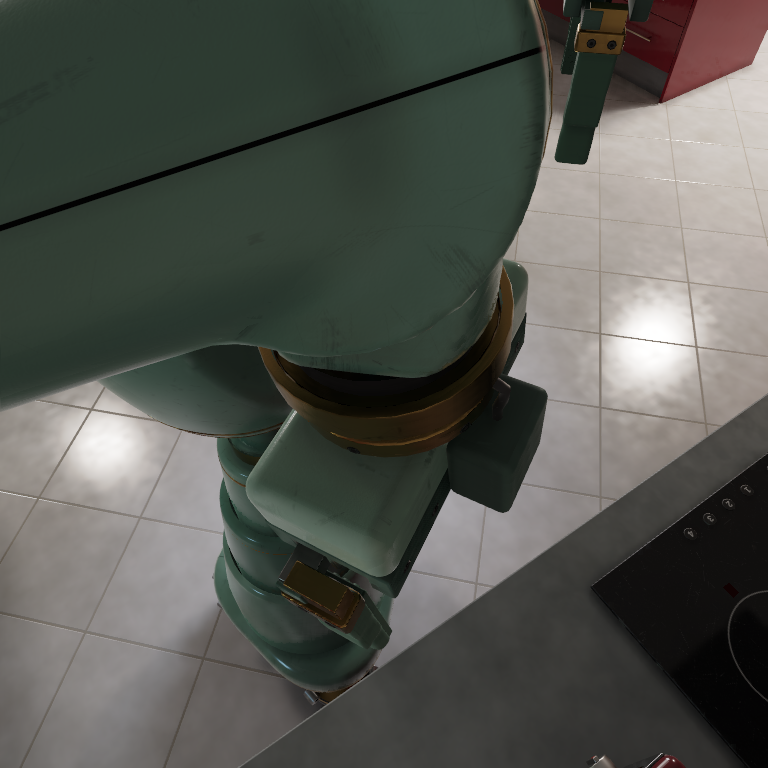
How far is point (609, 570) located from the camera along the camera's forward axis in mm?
831

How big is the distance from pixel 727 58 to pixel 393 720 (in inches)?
150.22

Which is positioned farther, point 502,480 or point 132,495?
point 132,495

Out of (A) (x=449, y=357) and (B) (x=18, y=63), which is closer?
(B) (x=18, y=63)

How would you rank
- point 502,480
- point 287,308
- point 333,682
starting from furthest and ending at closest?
point 333,682 → point 502,480 → point 287,308

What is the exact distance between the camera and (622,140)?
120.12 inches

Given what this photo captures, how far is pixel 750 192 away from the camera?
278.5 cm

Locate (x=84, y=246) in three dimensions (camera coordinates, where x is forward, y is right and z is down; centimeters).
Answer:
(8.6, -4.2, -1.9)

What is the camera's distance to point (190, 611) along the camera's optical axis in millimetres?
1705

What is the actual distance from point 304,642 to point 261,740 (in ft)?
1.30

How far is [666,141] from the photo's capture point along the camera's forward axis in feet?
9.97

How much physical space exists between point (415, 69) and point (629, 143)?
3.38 metres

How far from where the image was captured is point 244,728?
5.021 ft

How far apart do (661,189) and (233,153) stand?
3127 millimetres

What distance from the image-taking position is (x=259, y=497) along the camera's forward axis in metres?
0.18

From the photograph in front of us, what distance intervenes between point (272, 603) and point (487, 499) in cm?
109.9

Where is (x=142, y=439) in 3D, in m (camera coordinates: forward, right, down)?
(2.046, -0.798, 0.183)

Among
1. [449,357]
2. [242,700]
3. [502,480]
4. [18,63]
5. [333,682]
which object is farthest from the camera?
[242,700]

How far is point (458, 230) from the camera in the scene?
9.5 cm

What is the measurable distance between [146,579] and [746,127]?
3375mm

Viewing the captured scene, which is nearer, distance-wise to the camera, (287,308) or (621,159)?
(287,308)

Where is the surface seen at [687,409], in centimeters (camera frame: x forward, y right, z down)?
(208.1, 102.0, 8.6)

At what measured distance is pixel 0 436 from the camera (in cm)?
206.3
